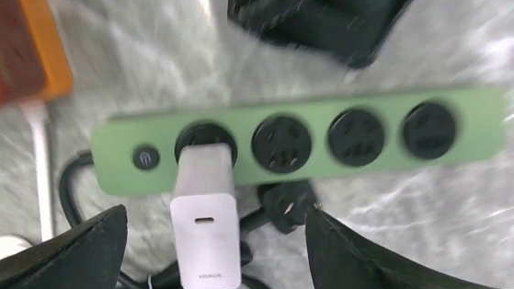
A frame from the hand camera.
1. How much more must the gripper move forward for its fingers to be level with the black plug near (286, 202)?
5cm forward.
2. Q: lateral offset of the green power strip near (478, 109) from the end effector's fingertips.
Best guess: 16cm to the right.
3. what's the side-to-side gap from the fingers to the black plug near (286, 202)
Best guess: 4cm to the right.
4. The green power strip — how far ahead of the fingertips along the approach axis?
Roughly 9cm ahead of the tips.
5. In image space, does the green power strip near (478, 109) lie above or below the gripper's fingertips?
In the image, the green power strip near (478, 109) is above the gripper's fingertips.
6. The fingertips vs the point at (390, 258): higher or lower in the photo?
In the photo, the fingertips appear higher than the point at (390, 258).
